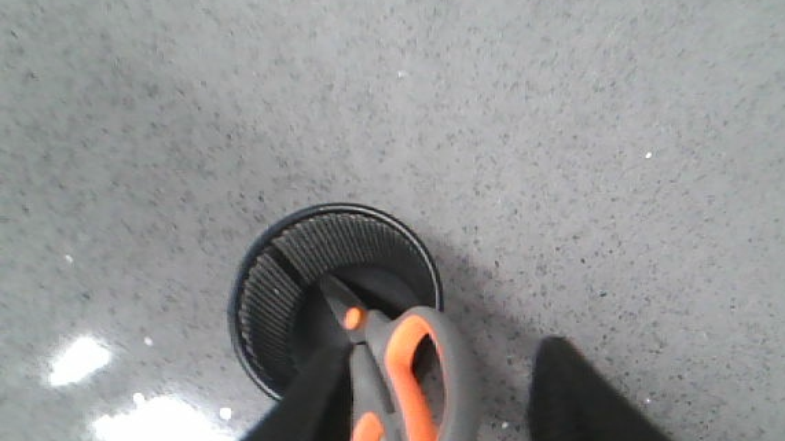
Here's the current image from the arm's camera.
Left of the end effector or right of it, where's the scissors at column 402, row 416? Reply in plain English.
From the hand's current position, the scissors at column 402, row 416 is to the left.
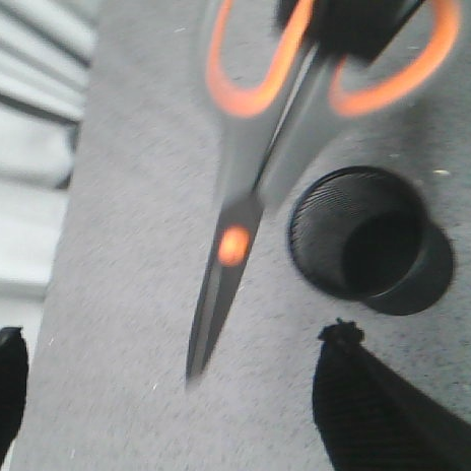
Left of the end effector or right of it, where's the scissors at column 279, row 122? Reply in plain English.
From the hand's current position, the scissors at column 279, row 122 is to the right.
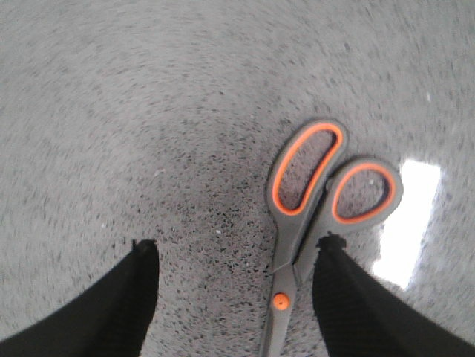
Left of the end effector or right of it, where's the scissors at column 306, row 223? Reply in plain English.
From the hand's current position, the scissors at column 306, row 223 is to the right.
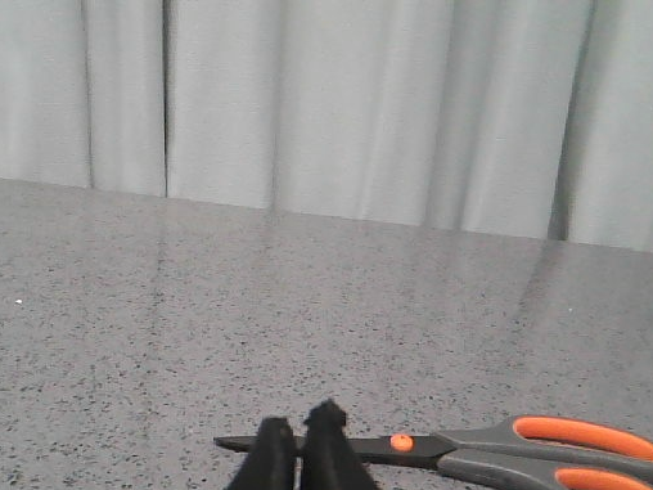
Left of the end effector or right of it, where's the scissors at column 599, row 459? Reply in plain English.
From the hand's current position, the scissors at column 599, row 459 is to the right.
